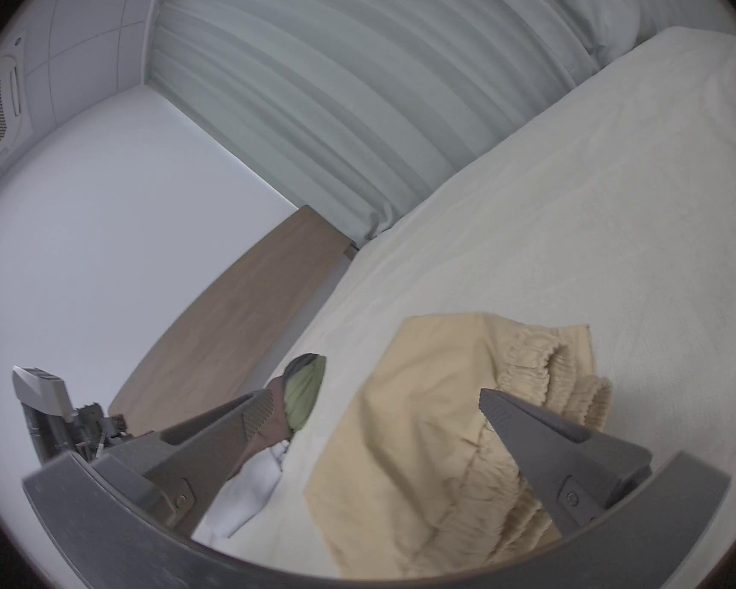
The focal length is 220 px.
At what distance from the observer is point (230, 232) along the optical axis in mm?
1074

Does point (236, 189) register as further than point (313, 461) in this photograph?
Yes

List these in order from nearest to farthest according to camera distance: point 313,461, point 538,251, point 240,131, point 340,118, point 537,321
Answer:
point 537,321, point 538,251, point 313,461, point 340,118, point 240,131

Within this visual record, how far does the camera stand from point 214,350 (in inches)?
32.31

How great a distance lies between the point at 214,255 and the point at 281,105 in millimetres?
851

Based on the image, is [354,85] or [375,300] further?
[354,85]

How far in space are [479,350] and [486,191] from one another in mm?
448

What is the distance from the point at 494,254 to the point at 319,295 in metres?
0.999

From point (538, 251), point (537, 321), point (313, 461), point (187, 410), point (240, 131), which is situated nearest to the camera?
point (537, 321)

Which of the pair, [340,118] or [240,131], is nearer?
[340,118]

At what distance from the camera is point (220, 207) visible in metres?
1.083

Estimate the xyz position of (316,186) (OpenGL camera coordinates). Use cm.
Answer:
(-30.1, 62.1, -117.6)

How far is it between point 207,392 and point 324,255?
0.906m

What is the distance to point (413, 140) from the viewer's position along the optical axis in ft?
2.703

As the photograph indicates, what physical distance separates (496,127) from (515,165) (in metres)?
0.432

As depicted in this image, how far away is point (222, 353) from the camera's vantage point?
0.834 m

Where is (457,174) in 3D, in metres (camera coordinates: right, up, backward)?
(0.380, 0.506, -0.816)

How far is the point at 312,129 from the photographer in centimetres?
92.5

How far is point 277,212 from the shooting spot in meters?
1.273

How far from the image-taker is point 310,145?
101.1 cm

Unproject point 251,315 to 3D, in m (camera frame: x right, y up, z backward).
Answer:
(-0.536, -0.102, -0.952)

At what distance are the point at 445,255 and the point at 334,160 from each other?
957 mm

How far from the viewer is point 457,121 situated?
686 millimetres
